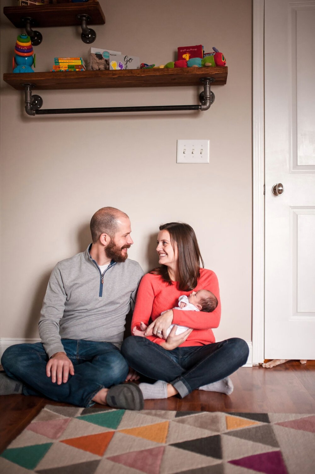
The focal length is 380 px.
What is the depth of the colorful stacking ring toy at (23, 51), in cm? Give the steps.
Opposite edges: (23, 33), (23, 73)
True span ≈ 19.8 cm
Apparent span = 73 - 33 = 40 px
Depth = focal length * true span / apparent span = 380 * 19.8 / 40 = 188.1 cm
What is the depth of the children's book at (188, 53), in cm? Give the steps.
Opposite edges: (177, 54), (203, 52)
True span ≈ 13.1 cm
Apparent span = sqrt((203 - 177)^2 + (54 - 52)^2) = 26 px
Depth = focal length * true span / apparent span = 380 * 13.1 / 26 = 191.5 cm
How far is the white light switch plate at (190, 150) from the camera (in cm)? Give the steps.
Opposite edges: (176, 151), (209, 151)
True span ≈ 17.2 cm
Apparent span = 209 - 176 = 33 px
Depth = focal length * true span / apparent span = 380 * 17.2 / 33 = 198.1 cm
